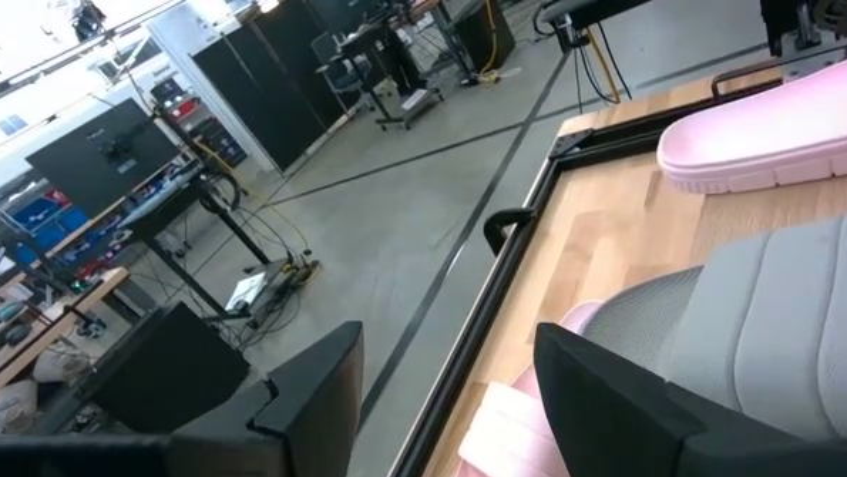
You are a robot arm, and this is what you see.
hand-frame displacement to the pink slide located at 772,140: 23.3cm to the right, 2.7cm up and 21.9cm forward
